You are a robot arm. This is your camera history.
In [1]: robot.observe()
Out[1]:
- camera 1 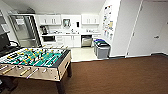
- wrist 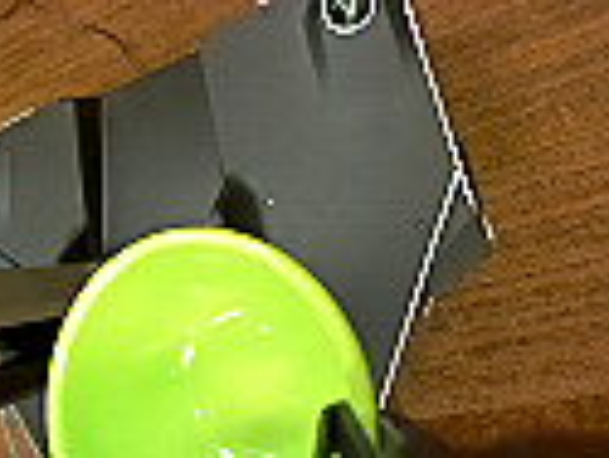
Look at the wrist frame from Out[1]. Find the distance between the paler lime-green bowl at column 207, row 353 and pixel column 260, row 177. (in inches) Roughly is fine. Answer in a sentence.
I'd say 12 inches.

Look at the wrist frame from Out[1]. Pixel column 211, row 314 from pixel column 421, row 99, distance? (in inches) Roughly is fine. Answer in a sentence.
My estimate is 13 inches.

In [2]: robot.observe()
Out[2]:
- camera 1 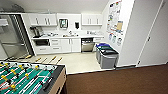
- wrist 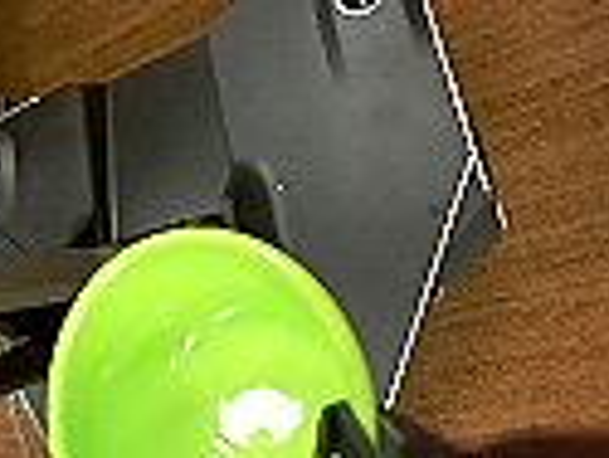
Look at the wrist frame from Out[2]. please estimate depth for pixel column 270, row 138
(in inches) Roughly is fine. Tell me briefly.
18 inches from the camera.

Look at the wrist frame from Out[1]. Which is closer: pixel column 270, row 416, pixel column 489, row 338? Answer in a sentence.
Pixel column 270, row 416 is closer.

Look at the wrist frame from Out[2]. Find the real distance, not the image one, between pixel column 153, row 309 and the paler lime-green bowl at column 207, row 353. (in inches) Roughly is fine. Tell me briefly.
About 1 inch, straight-line.

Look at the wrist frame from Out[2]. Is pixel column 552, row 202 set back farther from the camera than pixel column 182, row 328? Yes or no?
Yes

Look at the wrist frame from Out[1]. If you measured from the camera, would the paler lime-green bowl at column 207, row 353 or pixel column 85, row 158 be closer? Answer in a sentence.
The paler lime-green bowl at column 207, row 353 is closer to the camera.

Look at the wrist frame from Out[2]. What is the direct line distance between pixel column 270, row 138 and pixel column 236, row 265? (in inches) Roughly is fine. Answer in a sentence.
My estimate is 12 inches.

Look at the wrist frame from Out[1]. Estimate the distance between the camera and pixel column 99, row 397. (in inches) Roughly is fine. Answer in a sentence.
Pixel column 99, row 397 sits about 6 inches away.

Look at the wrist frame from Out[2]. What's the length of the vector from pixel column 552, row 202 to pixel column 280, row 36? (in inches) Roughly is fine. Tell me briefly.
17 inches

